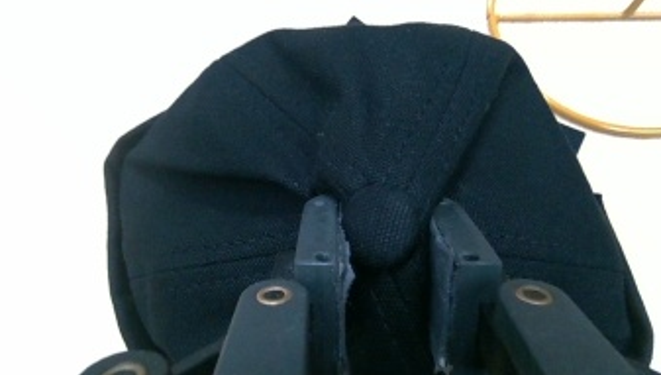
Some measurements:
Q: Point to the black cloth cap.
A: 371,146
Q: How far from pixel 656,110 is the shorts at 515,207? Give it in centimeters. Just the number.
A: No shorts in view
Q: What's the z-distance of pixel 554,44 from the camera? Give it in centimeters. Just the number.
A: 25.4
